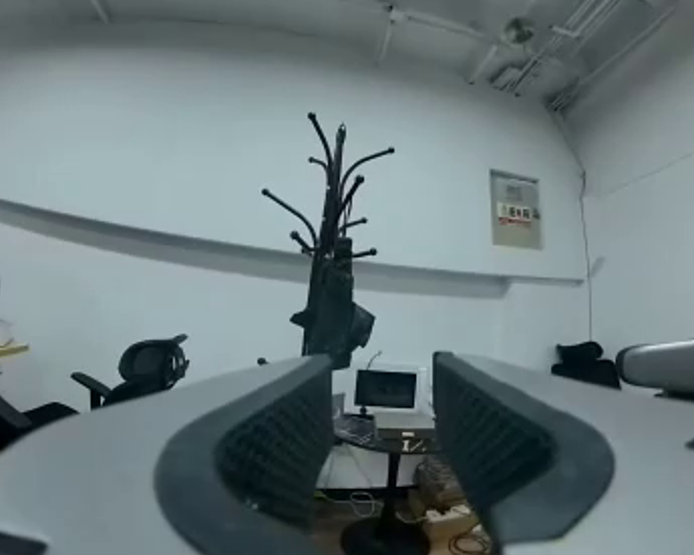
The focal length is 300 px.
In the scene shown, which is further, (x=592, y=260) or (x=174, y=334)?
(x=592, y=260)

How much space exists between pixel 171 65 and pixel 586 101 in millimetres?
3279

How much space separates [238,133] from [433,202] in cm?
128.8

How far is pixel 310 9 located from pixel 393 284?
1.958 meters

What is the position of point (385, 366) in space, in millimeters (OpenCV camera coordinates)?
(165, 404, 1371)

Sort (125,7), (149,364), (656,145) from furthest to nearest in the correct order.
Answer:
(125,7) → (656,145) → (149,364)

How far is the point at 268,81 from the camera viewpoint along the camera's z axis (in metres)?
1.726

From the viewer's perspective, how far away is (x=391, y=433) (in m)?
1.130

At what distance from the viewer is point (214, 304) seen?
5.623 feet

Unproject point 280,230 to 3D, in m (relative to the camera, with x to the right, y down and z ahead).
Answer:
(-0.372, -0.256, 1.674)

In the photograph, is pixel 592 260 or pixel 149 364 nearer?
pixel 149 364

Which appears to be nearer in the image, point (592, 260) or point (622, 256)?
point (622, 256)

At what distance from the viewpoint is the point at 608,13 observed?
1.054 m

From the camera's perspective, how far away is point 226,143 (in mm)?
1665

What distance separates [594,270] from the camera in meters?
1.908

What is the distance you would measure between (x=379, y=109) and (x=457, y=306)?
1.407 meters

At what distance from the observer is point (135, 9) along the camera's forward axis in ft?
5.073

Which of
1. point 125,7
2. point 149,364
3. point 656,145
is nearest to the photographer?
point 149,364

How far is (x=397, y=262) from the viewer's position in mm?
1742

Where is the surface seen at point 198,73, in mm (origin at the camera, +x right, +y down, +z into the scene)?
(-1051, -1321, 1669)

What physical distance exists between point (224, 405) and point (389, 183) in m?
1.819

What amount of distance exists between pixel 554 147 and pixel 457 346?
1.783 meters

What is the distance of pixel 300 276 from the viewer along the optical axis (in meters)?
1.790
